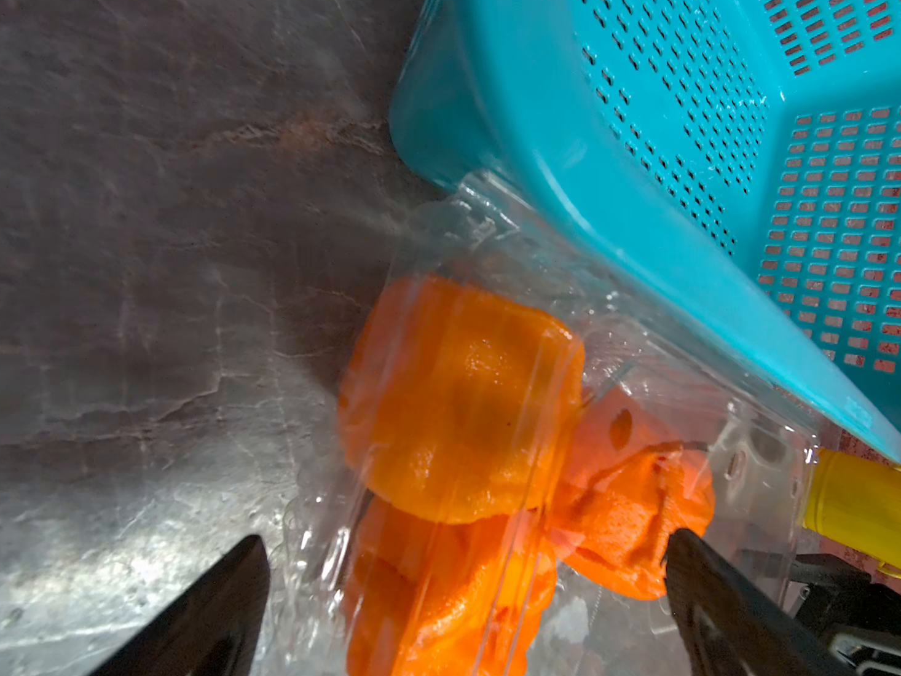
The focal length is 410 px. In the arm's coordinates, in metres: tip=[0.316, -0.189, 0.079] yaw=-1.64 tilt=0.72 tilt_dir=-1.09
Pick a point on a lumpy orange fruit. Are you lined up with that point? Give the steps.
Lumpy orange fruit: at (450, 590)
Spot straight below the gripper: (440, 525)
Error right in the image ≈ 0.001 m
Error up in the image ≈ -0.016 m
Image right, in the arm's axes = (cos(yaw), sin(yaw)) = (cos(-1.64), sin(-1.64)) = (-0.069, -0.998)
Image up, in the arm's axes = (-sin(yaw), cos(yaw)) = (0.998, -0.069)
Move = error right · image right + error up · image up = 0.001 · (-0.069, -0.998) + (-0.016) · (0.998, -0.069) = (-0.016, 0.000) m
Goal = tip + move = (0.316, -0.189) + (-0.016, 0.000) = (0.300, -0.189) m
Length of the move = √((-0.016)² + 0.000²) = 0.016 m
Lined up (within 0.02 m)? 0.016 < 0.02, so yes
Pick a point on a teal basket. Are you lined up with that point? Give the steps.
Teal basket: at (732, 112)
Spot straight below the gripper: (440, 525)
Error right in the image ≈ 0.261 m
Error up in the image ≈ 0.156 m
Image right, in the arm's axes = (cos(yaw), sin(yaw)) = (cos(-1.64), sin(-1.64)) = (-0.069, -0.998)
Image up, in the arm's axes = (-sin(yaw), cos(yaw)) = (0.998, -0.069)
Move = error right · image right + error up · image up = 0.261 · (-0.069, -0.998) + 0.156 · (0.998, -0.069) = (0.138, -0.271) m
Goal = tip + move = (0.316, -0.189) + (0.138, -0.271) = (0.454, -0.460) m
Length of the move = √(0.138² + (-0.271)²) = 0.304 m
Lined up (within 0.02 m)? 0.304 ≥ 0.02, so no
